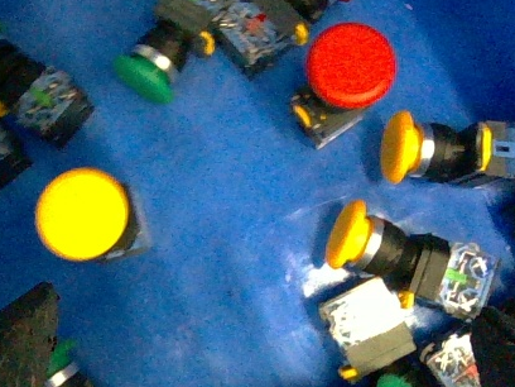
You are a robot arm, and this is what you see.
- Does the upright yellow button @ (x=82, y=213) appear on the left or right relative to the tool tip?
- Left.
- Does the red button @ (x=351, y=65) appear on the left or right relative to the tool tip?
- Right.
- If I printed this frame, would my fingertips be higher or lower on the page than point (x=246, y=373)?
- Higher.
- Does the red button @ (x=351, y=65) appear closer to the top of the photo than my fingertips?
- Yes.
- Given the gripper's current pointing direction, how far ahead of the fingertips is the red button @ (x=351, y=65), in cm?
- 14.4cm.
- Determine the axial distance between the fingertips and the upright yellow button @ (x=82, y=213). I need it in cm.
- 9.7cm.
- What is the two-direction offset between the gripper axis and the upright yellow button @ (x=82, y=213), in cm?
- 6.4cm to the left, 3.7cm down.
